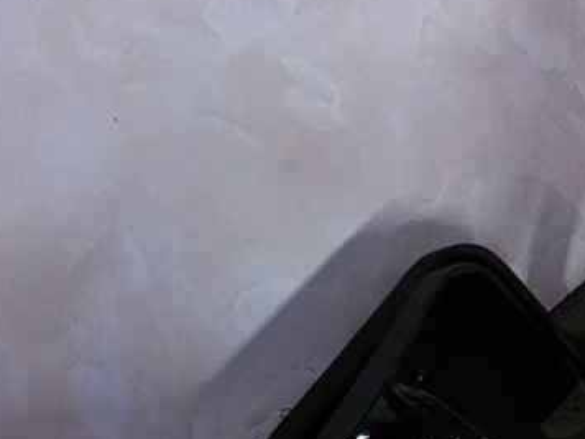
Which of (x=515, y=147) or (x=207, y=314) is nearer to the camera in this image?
(x=207, y=314)

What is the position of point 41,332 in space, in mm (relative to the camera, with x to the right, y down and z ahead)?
(-48, 22, 102)

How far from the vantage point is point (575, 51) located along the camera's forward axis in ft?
0.536

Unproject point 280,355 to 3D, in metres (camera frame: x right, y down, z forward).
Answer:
(-0.003, 0.028, 0.117)

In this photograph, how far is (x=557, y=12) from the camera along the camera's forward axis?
0.164 metres

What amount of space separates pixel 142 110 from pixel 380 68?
0.191 feet

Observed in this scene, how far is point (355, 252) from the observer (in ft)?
0.415

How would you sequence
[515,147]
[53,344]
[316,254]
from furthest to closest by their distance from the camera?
[515,147] > [316,254] > [53,344]

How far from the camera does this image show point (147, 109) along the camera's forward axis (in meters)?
0.116

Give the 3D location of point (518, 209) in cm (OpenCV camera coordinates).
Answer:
(5.9, -0.2, 14.4)

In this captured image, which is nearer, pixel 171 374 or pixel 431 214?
pixel 171 374

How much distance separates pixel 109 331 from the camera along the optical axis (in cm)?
10.7

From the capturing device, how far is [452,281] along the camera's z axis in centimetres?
12.3

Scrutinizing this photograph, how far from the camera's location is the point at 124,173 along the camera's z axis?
0.369 ft

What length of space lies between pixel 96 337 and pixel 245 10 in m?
0.078

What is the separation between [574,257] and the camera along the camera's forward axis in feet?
0.486

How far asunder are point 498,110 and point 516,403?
0.250ft

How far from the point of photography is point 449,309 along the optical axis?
0.122m

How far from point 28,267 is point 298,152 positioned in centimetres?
6.1

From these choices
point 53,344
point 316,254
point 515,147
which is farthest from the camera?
point 515,147

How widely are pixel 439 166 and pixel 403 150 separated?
1.1cm
